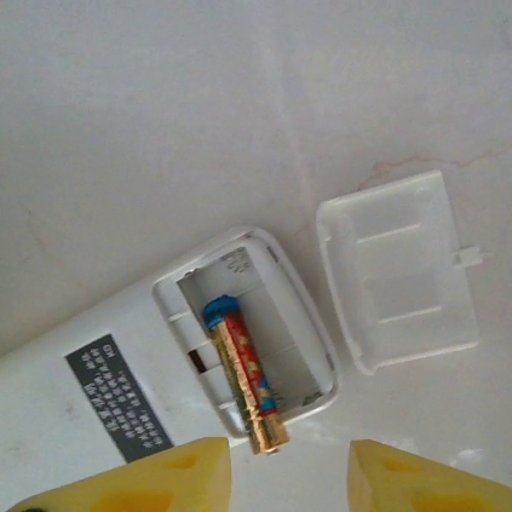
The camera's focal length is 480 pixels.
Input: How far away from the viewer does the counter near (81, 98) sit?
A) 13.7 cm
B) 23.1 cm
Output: A) 13.7 cm
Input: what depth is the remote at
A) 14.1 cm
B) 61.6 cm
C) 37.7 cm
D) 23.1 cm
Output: A) 14.1 cm
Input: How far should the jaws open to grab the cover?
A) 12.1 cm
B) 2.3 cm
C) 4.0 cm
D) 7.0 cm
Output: C) 4.0 cm
